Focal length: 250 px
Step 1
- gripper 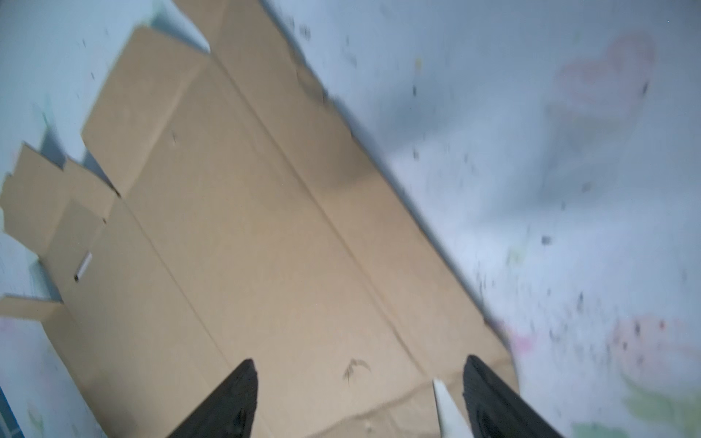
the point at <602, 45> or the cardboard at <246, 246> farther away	the cardboard at <246, 246>
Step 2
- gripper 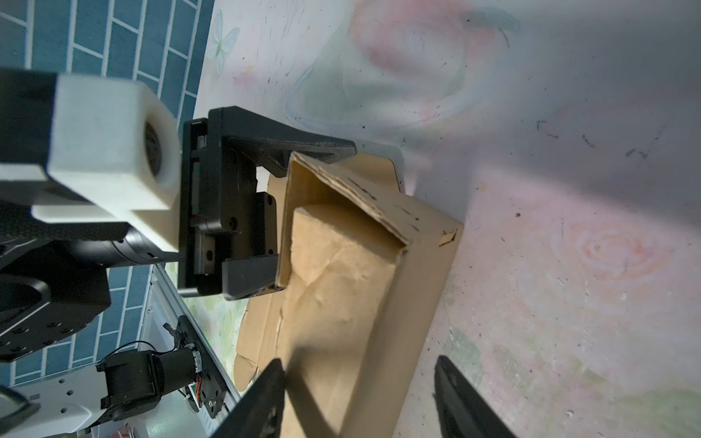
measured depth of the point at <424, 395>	227 mm
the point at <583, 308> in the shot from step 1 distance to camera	132 mm
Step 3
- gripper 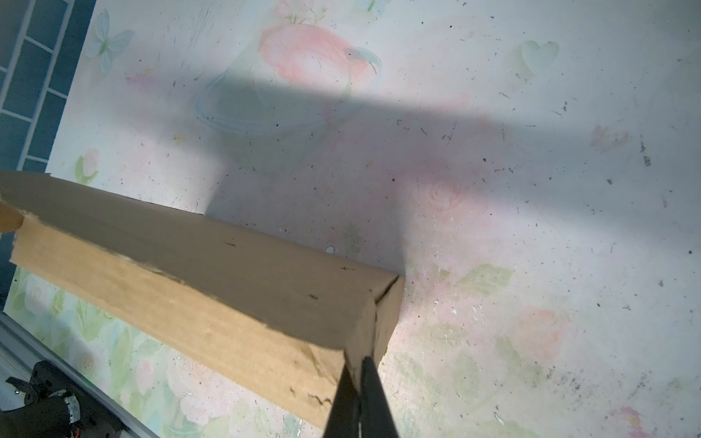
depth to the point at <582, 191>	235 mm
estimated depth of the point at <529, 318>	237 mm
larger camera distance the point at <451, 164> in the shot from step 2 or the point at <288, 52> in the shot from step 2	the point at <288, 52> in the shot from step 2
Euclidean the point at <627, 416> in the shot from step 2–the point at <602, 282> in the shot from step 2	79 mm
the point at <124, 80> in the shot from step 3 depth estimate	412 mm
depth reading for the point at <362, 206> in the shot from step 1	163 mm
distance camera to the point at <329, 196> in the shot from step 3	300 mm
